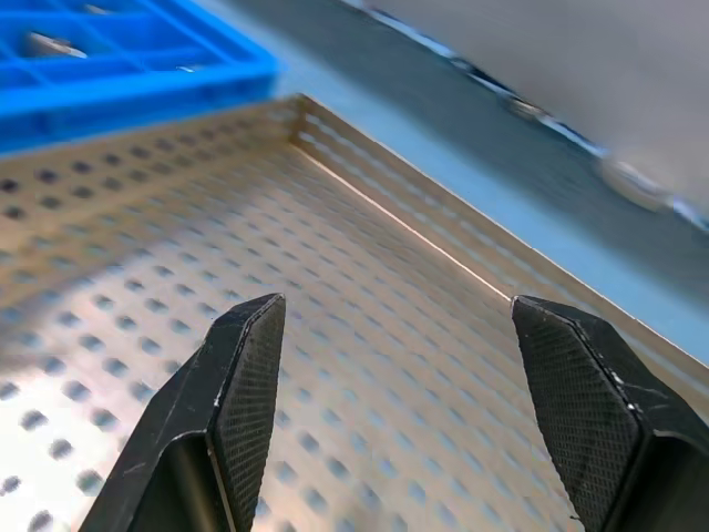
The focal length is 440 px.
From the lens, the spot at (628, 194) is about 44 cm away.
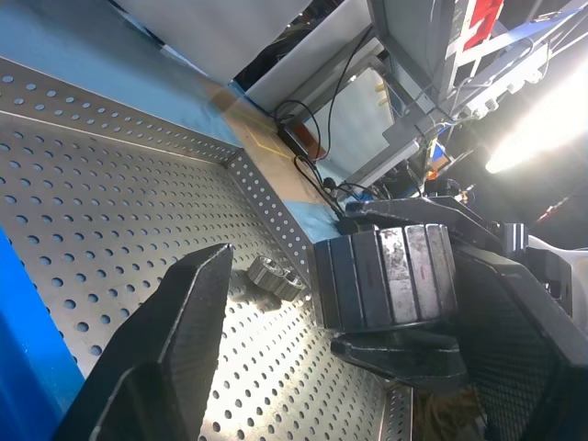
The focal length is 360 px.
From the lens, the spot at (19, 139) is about 24 cm away.
